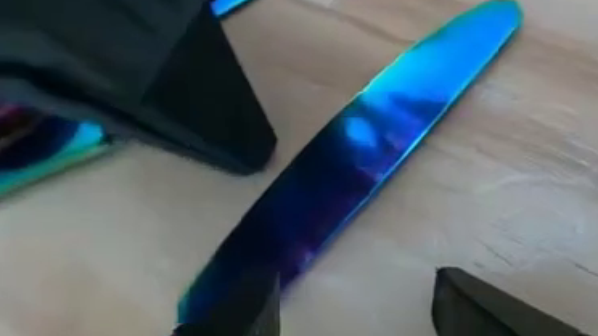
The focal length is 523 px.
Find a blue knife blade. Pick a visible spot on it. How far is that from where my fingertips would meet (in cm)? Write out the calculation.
Where the fingertips would meet: at (366, 292), depth ≈ 10.9 cm
Blue knife blade: at (357, 153), depth ≈ 12.1 cm
Forward = object depth - fingertip depth = 12.1 - 10.9 = 1.2 cm
Right of the fingertips ≈ -0.1 cm
Down from the fingertips ≈ -3.0 cm
Distance = sqrt(forward^2 + right^2 + down^2) = sqrt(1.2^2 + (-0.1)^2 + (-3.0)^2) = 3.2 cm
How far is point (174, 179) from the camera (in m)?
0.136
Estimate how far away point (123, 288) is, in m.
0.135
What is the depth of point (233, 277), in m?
0.124
